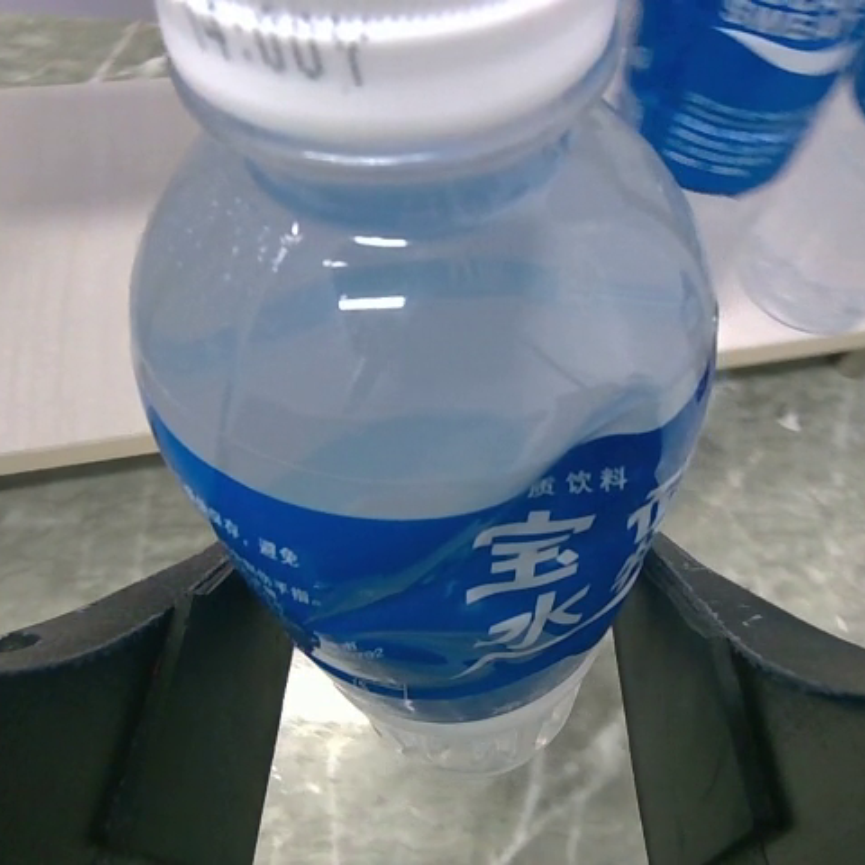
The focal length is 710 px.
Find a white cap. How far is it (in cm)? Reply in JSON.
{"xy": [330, 72], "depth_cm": 4.3}
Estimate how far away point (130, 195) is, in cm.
31.4
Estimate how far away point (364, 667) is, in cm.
8.8
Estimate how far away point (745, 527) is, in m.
0.336
